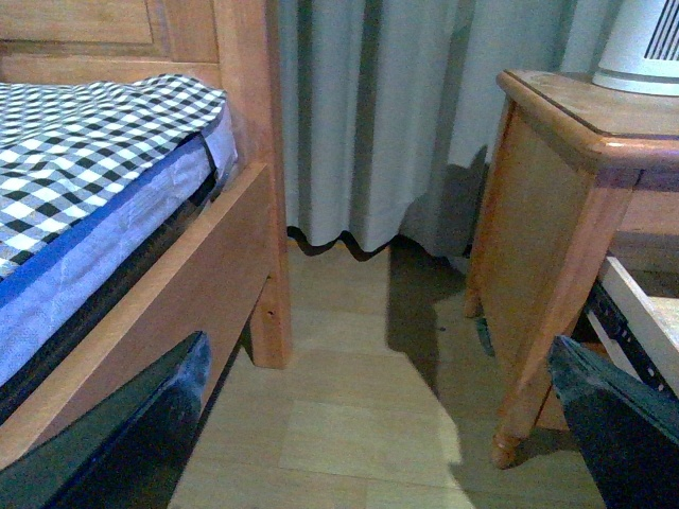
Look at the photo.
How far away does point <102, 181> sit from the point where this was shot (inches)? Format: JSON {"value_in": 11.3}
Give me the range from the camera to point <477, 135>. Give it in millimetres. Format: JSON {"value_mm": 873}
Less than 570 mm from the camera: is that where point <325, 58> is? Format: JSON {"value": false}
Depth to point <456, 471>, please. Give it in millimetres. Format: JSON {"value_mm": 605}
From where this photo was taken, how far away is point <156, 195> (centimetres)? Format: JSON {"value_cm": 35.0}
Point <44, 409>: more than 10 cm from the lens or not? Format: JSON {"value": true}
